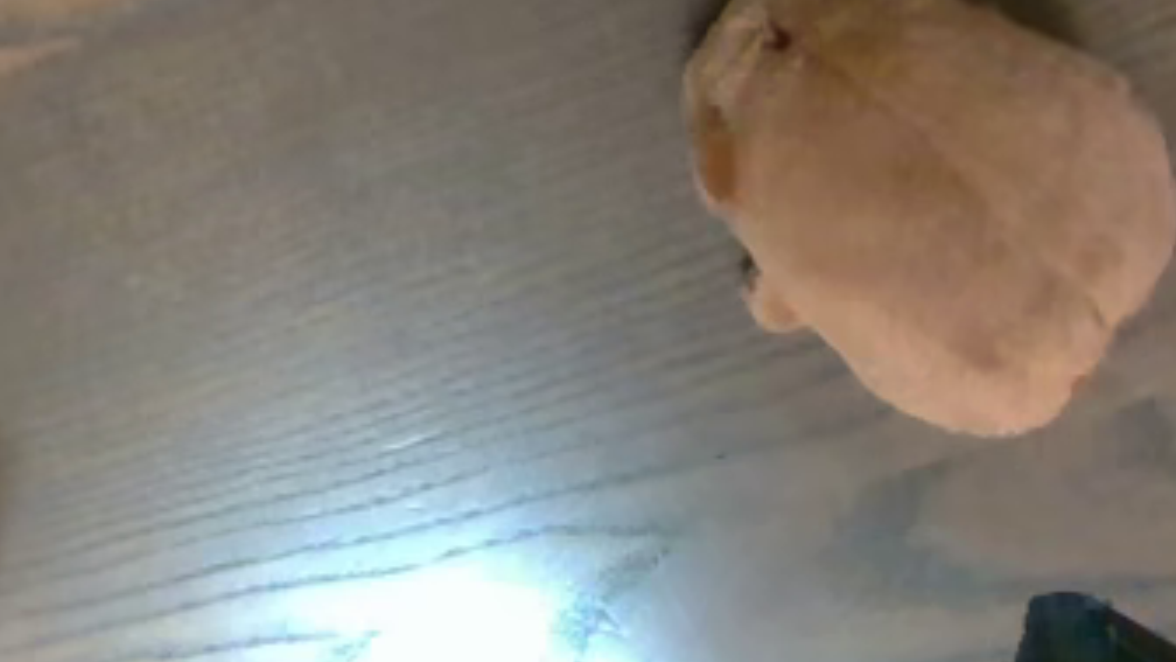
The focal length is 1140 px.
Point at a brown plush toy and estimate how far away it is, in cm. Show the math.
Location: (929, 155)
Endpoints: (700, 45), (1124, 318)
Apparent size = sqrt((1124 - 700)**2 + (318 - 45)**2) = 504 px
Physical size ~ 10.7 cm
Depth = focal length * physical size / apparent size = 1140 * 10.7 / 504 = 24.2 cm
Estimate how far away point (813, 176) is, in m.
0.231
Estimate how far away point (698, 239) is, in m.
0.304
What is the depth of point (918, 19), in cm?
22.8
